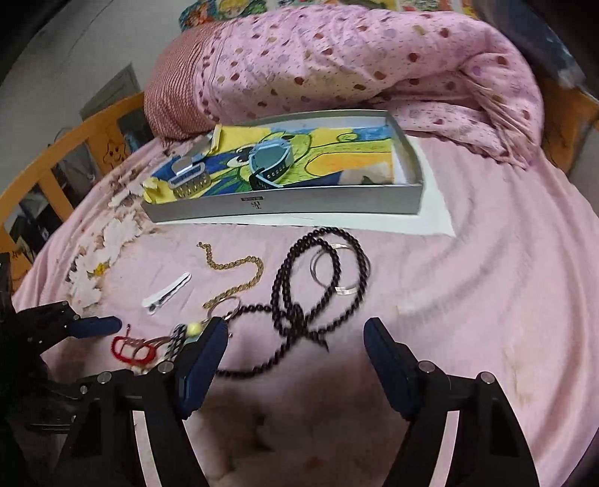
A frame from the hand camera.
> How far back from the lens is the grey tray located at (285,206), in millimeters? A rough figure will do.
Estimated at 225 mm.
> Estimate the distance between the camera and the point at (282,303). Measure in millimeters. A rough figure will do.
Depth: 167 mm.
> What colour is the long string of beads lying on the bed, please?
Black or very dark
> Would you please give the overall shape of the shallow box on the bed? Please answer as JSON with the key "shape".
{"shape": "rectangular"}
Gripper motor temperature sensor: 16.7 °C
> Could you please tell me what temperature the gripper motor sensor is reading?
The gripper motor temperature sensor reads 16.7 °C.
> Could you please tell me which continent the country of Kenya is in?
Kenya is in Africa.
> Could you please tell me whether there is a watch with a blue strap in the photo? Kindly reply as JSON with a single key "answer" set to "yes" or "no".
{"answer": "yes"}
